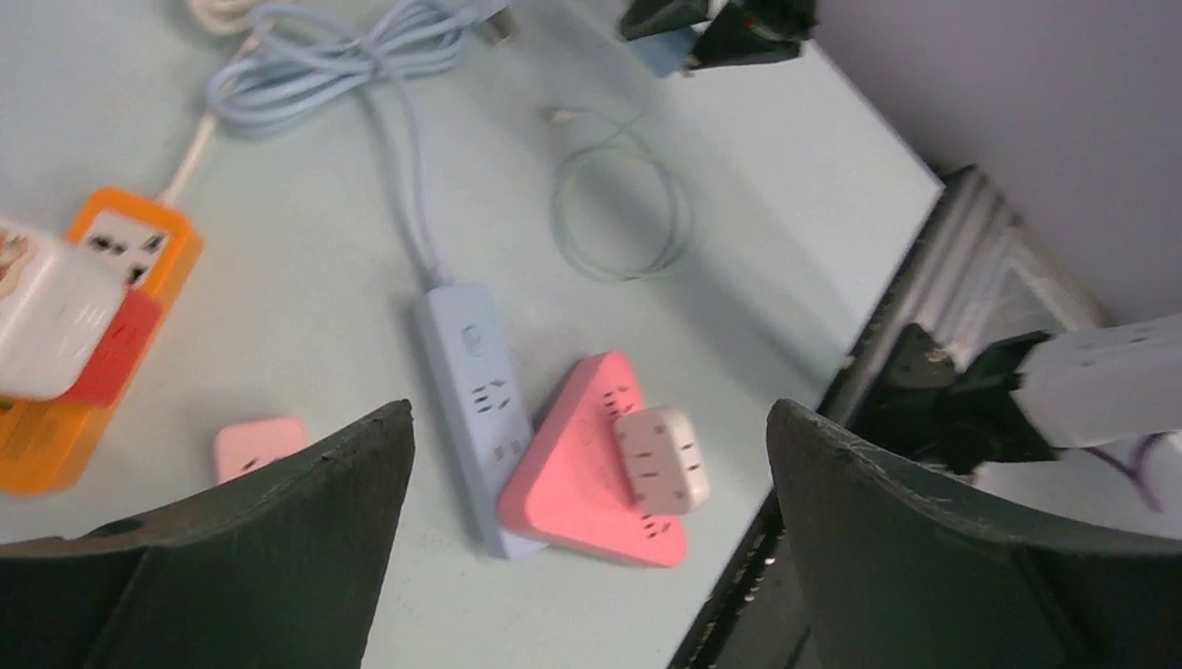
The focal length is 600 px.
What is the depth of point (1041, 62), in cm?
52.9
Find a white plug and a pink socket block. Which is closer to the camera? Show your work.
White plug: at (654, 431), depth ≈ 36.3 cm
Pink socket block: at (252, 445), depth ≈ 32.7 cm
Comparison: 32.7 < 36.3
Closer to the camera: pink socket block
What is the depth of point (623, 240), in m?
0.47
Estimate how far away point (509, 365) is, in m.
0.39
